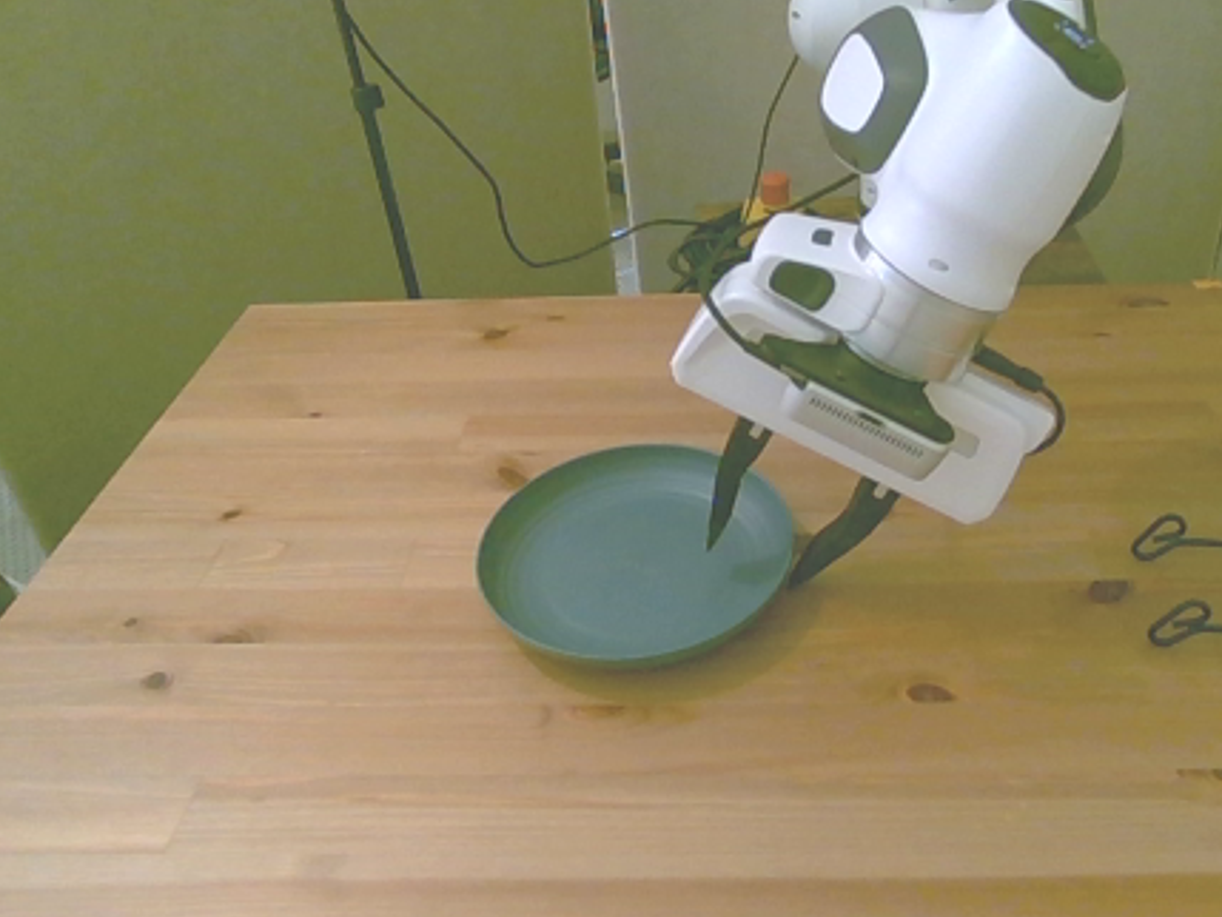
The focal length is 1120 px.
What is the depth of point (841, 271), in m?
0.556
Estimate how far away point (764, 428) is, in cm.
62.6
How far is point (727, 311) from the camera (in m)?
0.583
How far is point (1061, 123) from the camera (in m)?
0.502
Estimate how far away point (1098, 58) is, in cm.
51.5
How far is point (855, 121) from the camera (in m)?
0.572
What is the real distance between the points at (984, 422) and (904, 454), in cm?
4.7
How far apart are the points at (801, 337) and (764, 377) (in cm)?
3.3
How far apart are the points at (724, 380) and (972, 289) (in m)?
0.145
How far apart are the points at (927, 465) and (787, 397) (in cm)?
8.6
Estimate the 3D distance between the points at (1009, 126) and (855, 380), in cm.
16.1
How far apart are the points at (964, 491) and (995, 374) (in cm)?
6.9
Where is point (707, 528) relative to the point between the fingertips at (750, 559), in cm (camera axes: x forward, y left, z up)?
-1.9, 2.5, 2.2
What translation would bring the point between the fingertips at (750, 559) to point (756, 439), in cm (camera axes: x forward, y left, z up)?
-5.1, -0.3, 7.6
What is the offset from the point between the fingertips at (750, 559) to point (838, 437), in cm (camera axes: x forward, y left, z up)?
-6.7, -4.8, 7.8
